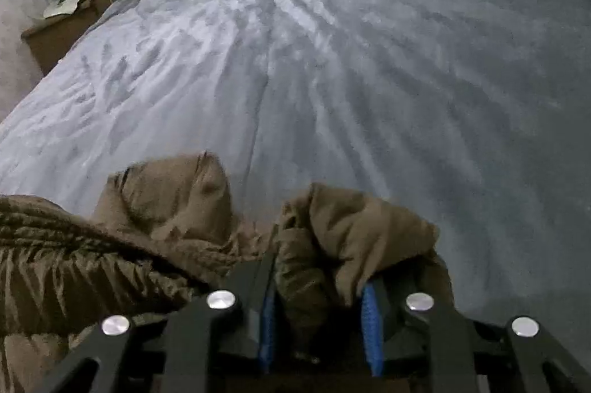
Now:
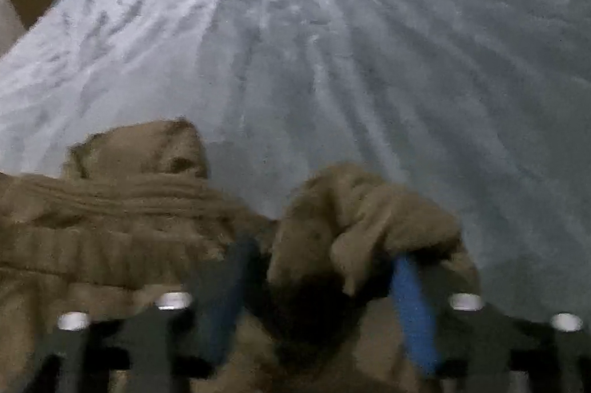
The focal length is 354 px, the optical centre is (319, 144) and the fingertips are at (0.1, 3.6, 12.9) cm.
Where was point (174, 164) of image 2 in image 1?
[203, 189]
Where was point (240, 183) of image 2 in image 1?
[257, 206]
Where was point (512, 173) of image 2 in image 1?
[487, 188]
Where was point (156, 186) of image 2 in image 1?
[190, 209]
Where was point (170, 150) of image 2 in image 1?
[199, 177]
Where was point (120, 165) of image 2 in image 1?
[157, 191]
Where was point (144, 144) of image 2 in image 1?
[178, 173]
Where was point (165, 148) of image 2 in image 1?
[196, 176]
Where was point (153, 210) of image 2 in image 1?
[187, 231]
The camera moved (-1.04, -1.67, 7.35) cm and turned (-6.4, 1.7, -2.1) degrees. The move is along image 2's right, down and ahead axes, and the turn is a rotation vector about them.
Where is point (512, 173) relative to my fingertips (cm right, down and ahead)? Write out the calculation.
Match in image 1: (487, 188)
Lens distortion: too large to triangulate
Depth ≈ 30.4 cm
Right of the camera ≈ 18.7 cm
Down from the camera ≈ 2.8 cm
From the fingertips = (right, down, depth) − fingertips = (18.7, 2.8, 30.4) − (0.1, 3.6, 12.9) = (18.6, -0.8, 17.5) cm
Between the fingers? no
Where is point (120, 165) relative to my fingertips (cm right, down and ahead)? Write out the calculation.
Match in image 1: (157, 191)
Lens distortion: too large to triangulate
Depth ≈ 30.3 cm
Right of the camera ≈ -19.3 cm
Down from the camera ≈ 2.1 cm
From the fingertips = (right, down, depth) − fingertips = (-19.3, 2.1, 30.3) − (0.1, 3.6, 12.9) = (-19.4, -1.5, 17.4) cm
Between the fingers? no
